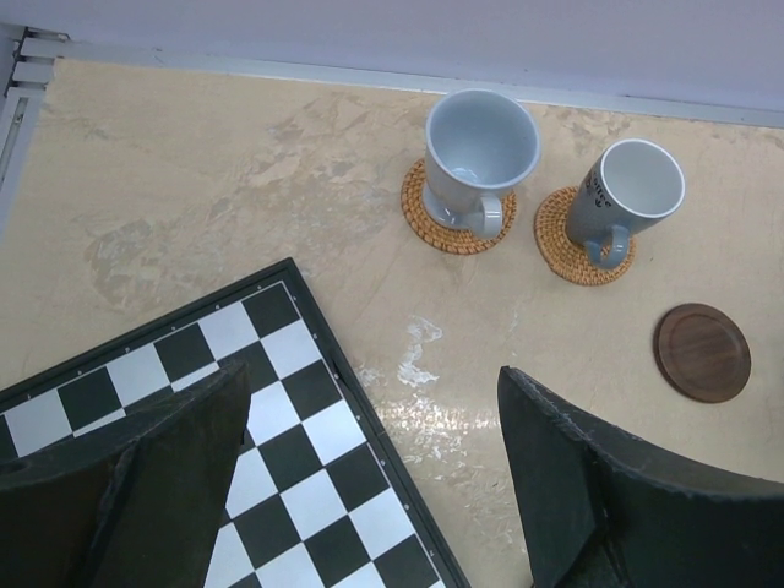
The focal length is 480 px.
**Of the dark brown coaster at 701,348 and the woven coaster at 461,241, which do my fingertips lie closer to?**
the woven coaster

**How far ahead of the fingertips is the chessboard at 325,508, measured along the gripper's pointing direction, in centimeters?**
3.3 centimeters

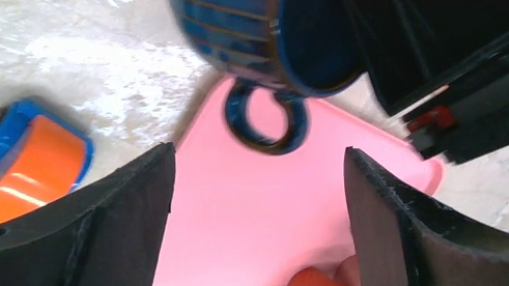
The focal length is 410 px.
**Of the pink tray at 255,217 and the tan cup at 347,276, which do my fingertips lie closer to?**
the pink tray

